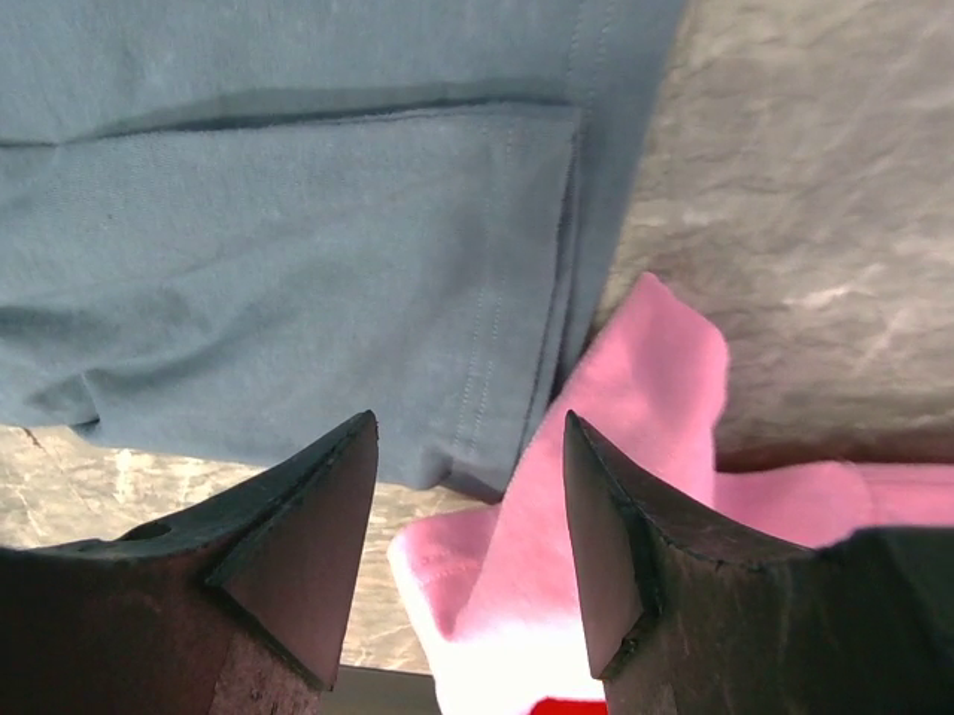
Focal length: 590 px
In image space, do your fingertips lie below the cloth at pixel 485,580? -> no
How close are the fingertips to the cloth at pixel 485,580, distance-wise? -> 2.3 in
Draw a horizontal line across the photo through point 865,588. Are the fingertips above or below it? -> above
